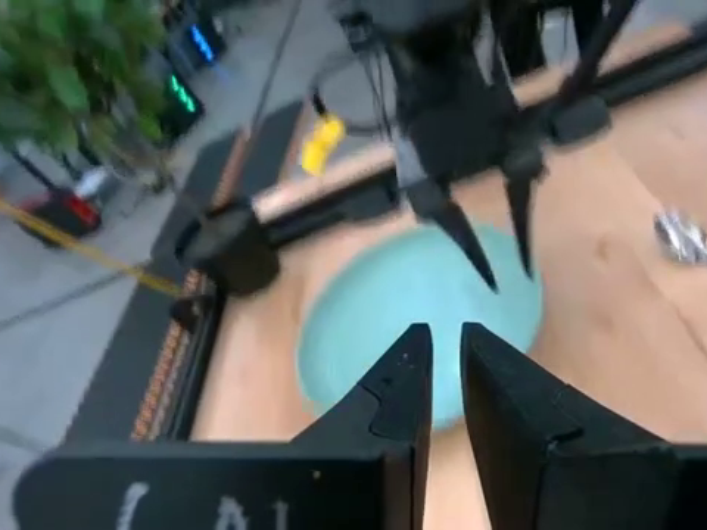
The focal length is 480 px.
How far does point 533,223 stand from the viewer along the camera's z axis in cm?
50.0

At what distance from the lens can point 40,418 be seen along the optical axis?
2366mm

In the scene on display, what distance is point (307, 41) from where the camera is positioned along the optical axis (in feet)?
16.275

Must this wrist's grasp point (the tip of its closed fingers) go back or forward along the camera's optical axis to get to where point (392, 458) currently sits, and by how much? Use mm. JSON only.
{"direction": "back", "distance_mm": 63}

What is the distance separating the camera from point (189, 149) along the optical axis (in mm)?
4331

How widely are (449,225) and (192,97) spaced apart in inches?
203.52

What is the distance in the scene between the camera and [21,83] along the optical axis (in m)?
0.436

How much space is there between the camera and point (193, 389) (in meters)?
0.569

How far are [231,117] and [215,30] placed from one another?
140.5 cm

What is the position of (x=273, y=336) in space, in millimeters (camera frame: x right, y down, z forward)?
(-94, 85, 581)

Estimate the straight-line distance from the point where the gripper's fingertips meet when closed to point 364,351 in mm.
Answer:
383

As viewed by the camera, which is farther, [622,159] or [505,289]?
[622,159]

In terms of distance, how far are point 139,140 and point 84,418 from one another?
2037mm

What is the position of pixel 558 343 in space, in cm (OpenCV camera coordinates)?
(17.3, 6.7, 38.7)

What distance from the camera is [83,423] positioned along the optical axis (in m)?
2.166

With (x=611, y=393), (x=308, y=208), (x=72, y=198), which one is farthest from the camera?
(x=72, y=198)

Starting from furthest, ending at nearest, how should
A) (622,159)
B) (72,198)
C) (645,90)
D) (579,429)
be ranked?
(72,198) > (645,90) > (622,159) > (579,429)

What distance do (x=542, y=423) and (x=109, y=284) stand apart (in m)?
3.372

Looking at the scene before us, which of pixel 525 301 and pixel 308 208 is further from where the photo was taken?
pixel 308 208

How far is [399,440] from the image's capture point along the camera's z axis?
0.058m

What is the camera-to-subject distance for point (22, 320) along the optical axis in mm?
3335

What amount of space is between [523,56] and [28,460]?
99.63 inches

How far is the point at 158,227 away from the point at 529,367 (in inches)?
139.90

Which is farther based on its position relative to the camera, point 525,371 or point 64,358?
point 64,358

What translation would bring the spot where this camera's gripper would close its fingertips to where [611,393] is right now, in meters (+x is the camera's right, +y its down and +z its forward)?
(0.172, 0.076, 0.229)

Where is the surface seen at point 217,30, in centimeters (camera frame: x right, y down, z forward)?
(-144.9, -252.2, 527.9)

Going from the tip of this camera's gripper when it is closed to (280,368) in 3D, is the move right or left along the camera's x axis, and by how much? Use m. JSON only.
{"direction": "left", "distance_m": 0.100}
